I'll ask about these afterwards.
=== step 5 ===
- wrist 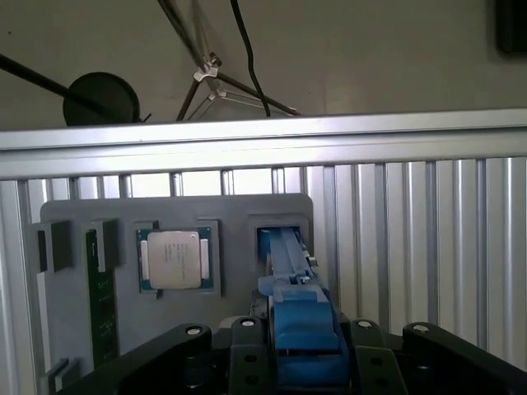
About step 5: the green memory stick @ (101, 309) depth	23.5 cm
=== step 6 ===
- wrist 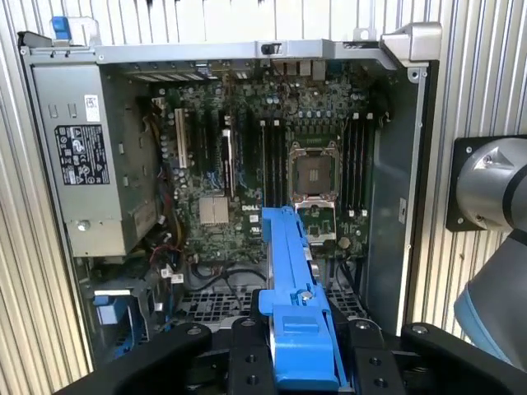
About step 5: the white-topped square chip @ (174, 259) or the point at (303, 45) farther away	the point at (303, 45)
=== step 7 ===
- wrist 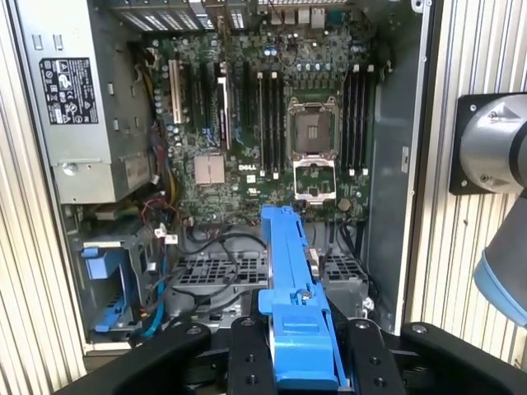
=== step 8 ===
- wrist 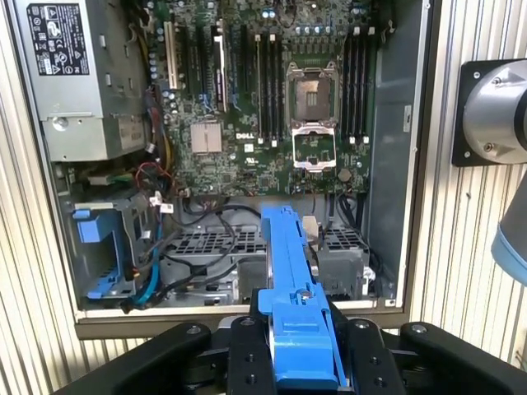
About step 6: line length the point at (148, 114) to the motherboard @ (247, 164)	15.7 cm
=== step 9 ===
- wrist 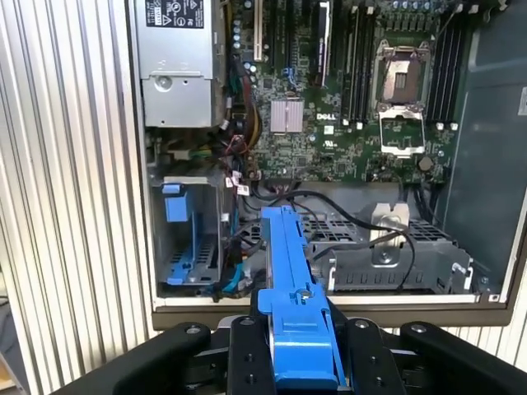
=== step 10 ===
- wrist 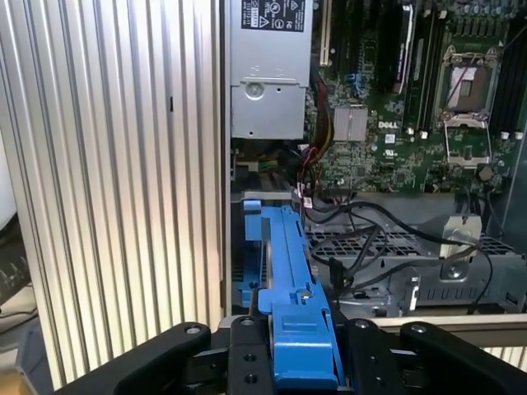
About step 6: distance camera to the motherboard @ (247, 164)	50.0 cm
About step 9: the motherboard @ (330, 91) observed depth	45.1 cm
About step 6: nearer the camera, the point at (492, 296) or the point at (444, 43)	the point at (492, 296)
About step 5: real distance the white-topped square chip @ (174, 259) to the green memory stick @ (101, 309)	6.4 cm
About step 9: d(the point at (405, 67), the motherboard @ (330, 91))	10.7 cm
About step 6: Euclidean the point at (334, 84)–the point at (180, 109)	22.4 cm
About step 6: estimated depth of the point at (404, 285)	40.3 cm
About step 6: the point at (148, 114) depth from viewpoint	45.1 cm
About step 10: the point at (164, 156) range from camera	46.4 cm
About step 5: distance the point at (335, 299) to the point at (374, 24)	109.9 cm
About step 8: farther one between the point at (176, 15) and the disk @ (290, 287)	the point at (176, 15)
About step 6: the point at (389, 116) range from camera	44.0 cm
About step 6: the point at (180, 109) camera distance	46.4 cm
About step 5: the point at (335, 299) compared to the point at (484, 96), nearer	the point at (335, 299)
